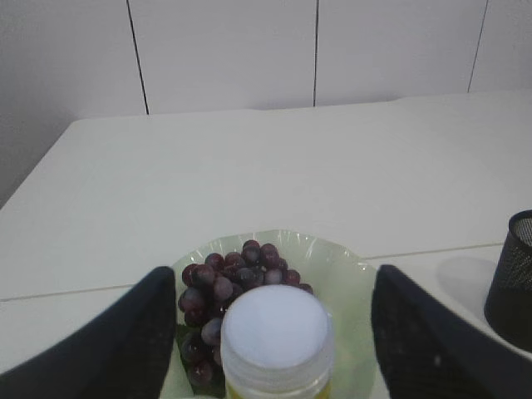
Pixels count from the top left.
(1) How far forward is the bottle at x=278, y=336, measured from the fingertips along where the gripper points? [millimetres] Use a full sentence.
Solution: In the gripper's forward direction, the gap from the tips to the bottle at x=278, y=336 measures 11mm.
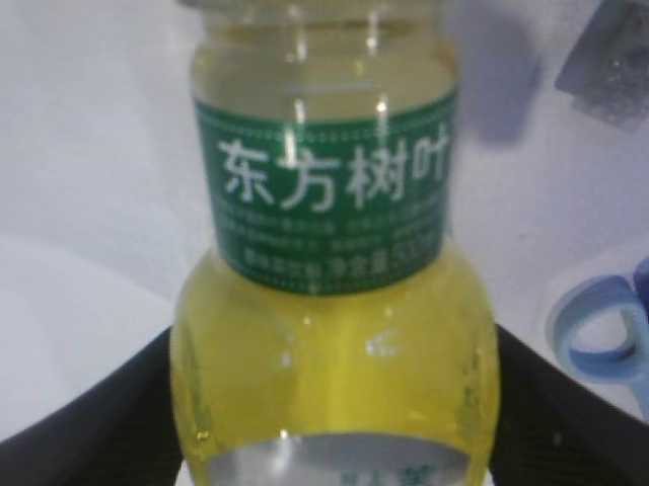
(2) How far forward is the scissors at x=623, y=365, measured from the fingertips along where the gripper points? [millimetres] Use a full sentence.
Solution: In the gripper's forward direction, the gap from the tips to the scissors at x=623, y=365 measures 28mm.
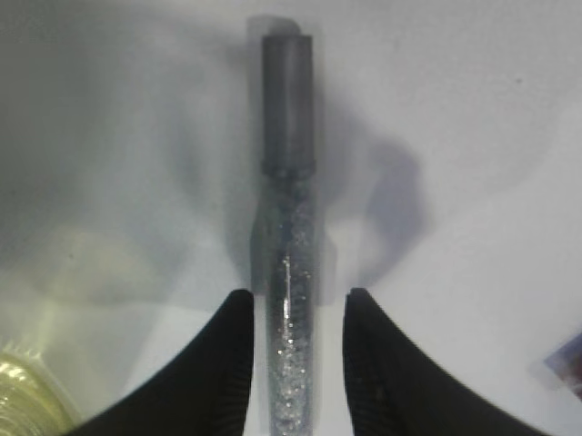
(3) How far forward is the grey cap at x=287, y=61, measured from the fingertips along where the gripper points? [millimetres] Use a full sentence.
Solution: In the gripper's forward direction, the gap from the tips to the grey cap at x=287, y=61 measures 10mm.
